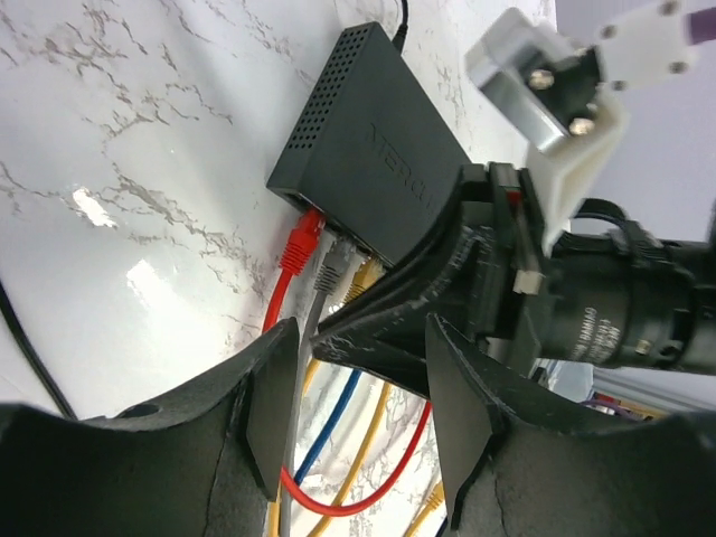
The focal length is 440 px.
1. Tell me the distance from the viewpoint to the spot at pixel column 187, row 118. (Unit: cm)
18.5
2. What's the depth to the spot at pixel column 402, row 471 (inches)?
13.3
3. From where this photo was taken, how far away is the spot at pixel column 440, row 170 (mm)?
286
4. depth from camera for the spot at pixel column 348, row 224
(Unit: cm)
23.2
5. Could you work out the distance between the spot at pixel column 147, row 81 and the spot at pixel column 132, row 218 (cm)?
5.4
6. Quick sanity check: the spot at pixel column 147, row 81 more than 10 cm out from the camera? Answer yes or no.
Yes
